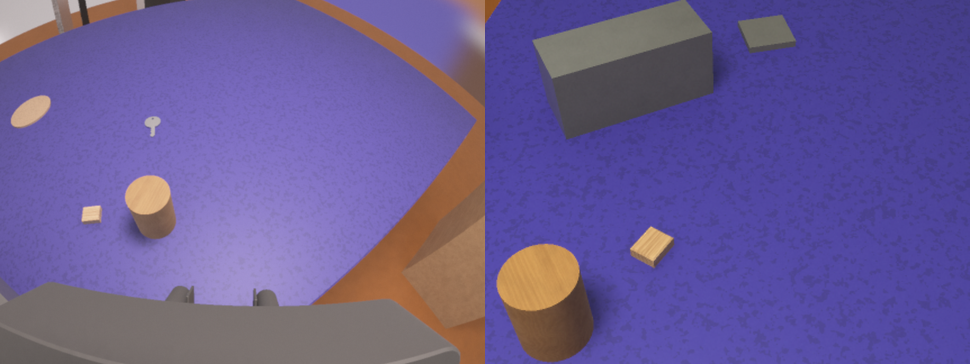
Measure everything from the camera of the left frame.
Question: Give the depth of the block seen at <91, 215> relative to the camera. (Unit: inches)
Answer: about 11.8 in

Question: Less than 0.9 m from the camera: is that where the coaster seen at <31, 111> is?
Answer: yes

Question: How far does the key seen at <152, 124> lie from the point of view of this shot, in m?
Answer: about 0.413 m

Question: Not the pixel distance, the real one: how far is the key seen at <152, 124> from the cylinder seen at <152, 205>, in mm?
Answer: about 200 mm

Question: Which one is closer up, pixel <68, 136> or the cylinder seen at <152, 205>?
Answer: the cylinder seen at <152, 205>

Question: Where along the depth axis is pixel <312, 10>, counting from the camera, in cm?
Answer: about 92.5 cm

